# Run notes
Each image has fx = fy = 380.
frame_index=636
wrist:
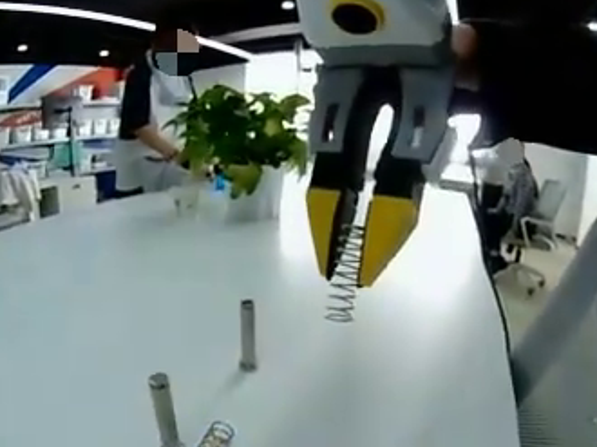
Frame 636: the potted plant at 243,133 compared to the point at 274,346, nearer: point at 274,346
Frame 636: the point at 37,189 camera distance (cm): 211.2
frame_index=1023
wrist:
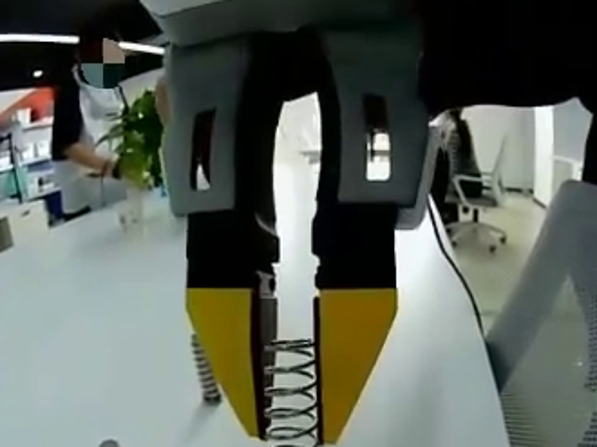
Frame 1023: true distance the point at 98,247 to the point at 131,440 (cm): 66.3
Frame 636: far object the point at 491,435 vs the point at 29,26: point at 29,26
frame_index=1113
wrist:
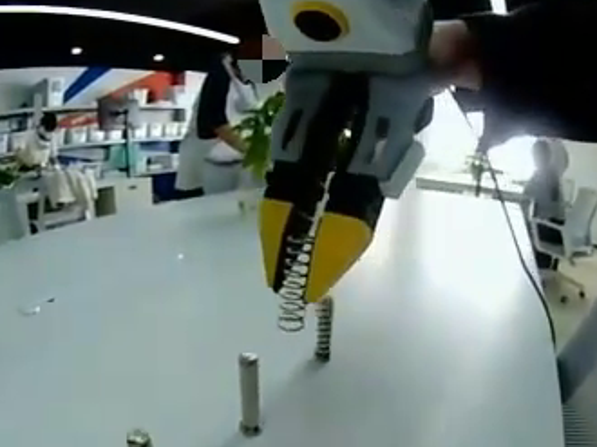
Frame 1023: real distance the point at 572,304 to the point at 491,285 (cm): 220.1
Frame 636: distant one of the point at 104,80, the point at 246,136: point at 104,80
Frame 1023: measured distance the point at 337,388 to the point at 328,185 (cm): 5.6
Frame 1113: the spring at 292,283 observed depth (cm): 19.1
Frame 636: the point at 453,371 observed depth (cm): 29.5
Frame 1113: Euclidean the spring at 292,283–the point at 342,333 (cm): 20.4
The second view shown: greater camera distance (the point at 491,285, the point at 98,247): point at 491,285
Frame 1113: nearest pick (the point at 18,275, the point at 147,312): point at 147,312
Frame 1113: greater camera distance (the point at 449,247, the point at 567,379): point at 449,247
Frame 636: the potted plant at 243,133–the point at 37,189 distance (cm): 207.8
